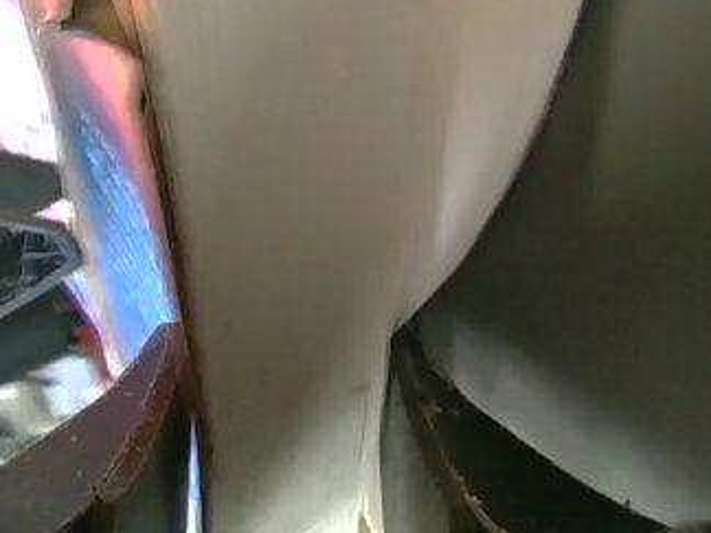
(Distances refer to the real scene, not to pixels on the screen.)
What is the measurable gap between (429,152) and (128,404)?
47mm

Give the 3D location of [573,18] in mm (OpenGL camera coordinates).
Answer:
(24, 27, -93)

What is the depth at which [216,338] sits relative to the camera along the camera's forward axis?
98 millimetres

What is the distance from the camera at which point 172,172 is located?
83 mm

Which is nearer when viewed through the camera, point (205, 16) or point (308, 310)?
point (205, 16)

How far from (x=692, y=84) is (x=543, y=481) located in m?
0.04

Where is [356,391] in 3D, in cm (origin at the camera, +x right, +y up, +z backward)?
(0.0, -1.7, -12.0)

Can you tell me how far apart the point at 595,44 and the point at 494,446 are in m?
0.05

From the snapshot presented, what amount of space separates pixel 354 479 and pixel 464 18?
72mm

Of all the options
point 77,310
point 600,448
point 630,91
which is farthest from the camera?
point 77,310

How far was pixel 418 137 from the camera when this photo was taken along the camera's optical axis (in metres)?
0.10

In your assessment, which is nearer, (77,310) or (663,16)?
(663,16)

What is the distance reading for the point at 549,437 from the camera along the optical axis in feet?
0.45

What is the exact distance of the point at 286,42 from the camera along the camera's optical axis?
3.18 inches

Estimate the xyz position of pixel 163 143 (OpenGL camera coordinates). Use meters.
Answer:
(-0.018, 0.012, -0.081)

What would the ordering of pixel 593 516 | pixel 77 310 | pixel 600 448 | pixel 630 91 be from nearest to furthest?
1. pixel 593 516
2. pixel 630 91
3. pixel 600 448
4. pixel 77 310

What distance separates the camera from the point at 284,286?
100 mm

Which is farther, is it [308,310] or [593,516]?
[308,310]

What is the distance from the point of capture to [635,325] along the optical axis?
11.0cm

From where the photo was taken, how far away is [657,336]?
0.353 ft

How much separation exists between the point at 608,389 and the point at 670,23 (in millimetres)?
53

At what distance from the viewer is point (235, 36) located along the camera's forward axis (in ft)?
0.26
